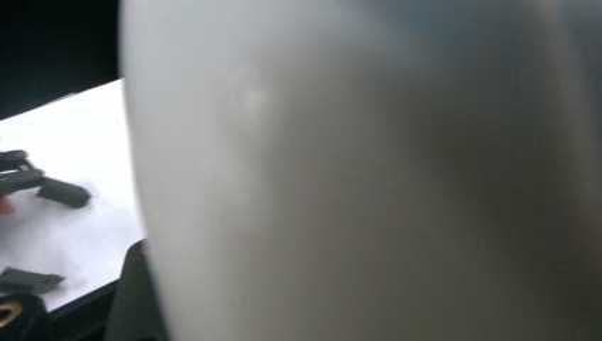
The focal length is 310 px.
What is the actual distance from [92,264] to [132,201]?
0.232 ft

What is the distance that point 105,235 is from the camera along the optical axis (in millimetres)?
298

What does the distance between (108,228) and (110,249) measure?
24mm

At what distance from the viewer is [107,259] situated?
28.3 cm

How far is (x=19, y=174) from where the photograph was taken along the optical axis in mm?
274

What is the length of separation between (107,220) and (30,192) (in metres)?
0.096

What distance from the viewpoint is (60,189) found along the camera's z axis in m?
0.291

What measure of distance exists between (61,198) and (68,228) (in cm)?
3.0

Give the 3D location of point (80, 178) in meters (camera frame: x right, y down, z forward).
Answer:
(-0.242, 0.009, 0.337)

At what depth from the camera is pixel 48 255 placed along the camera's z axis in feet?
0.926

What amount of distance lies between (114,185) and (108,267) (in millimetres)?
95

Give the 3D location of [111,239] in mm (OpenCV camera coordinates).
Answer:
(-182, 67, 295)

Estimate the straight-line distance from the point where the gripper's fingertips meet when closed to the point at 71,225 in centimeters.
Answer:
30.5

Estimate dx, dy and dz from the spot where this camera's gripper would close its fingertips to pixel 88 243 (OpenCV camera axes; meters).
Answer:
(-0.210, 0.063, 0.179)

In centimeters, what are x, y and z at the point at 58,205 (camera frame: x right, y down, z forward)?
(-24.9, 3.6, 31.5)

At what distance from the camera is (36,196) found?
29.2 cm

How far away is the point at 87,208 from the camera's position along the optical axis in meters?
0.314

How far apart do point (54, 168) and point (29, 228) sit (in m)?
0.075

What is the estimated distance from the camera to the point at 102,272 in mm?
275

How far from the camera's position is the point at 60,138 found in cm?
37.0
